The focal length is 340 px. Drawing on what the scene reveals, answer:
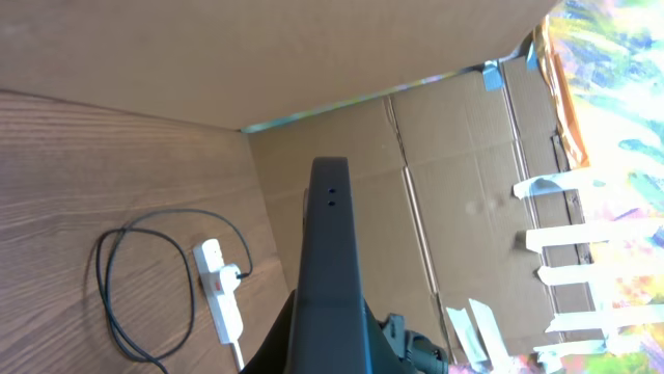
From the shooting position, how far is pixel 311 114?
0.99 meters

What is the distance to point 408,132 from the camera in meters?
0.95

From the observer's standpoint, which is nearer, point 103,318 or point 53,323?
point 53,323

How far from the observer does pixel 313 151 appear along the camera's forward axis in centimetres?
100.4

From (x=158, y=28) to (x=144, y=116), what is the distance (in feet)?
0.98

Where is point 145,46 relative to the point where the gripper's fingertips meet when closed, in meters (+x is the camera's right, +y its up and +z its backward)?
(-0.217, 0.198, -0.293)

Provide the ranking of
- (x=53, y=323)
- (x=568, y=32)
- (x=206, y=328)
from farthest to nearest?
1. (x=568, y=32)
2. (x=206, y=328)
3. (x=53, y=323)

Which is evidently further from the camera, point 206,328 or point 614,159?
point 614,159

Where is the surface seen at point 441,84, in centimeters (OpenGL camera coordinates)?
(30.0, 28.4, -92.8)

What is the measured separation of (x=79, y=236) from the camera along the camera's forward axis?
0.44m

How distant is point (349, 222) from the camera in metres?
0.10

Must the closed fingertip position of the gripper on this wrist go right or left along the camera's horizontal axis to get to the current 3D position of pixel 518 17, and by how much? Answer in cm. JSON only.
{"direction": "right", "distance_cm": 33.7}

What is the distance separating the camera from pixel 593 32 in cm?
85.8

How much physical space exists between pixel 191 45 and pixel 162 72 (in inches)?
3.12

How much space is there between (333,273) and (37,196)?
1.556ft

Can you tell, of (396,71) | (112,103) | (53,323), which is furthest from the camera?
(396,71)

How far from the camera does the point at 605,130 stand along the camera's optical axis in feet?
2.85

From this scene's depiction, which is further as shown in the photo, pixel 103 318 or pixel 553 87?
pixel 553 87

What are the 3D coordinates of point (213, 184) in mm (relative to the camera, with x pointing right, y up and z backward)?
(-278, 7, -781)

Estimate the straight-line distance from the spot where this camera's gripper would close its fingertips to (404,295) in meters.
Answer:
0.96

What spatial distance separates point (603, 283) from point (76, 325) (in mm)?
1155

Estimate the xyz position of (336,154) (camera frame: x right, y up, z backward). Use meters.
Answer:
(0.011, 0.098, -0.992)

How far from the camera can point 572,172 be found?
88.9 centimetres

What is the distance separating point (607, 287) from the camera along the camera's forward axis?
2.946 ft

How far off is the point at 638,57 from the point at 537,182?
38.7 centimetres

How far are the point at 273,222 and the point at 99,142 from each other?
59.8cm

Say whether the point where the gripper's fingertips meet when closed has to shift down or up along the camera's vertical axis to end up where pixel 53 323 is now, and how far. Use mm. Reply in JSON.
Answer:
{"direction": "down", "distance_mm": 121}
